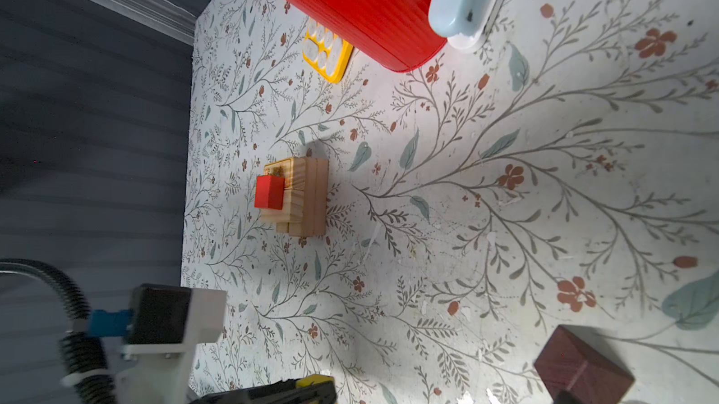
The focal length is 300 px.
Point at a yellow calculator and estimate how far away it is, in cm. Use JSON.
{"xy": [327, 52], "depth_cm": 31.8}
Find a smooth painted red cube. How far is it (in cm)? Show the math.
Location: (270, 185)
Edges: (268, 208), (271, 175)
Size in the image = √((271 − 268)² + (208 − 175)²) = 33 px
Actual size ≈ 3.0 cm
Depth = focal length × actual size ÷ size in the image = 300 × 3.0 ÷ 33 = 27.3 cm
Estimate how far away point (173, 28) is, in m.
0.651
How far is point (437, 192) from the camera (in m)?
0.233
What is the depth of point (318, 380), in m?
0.242
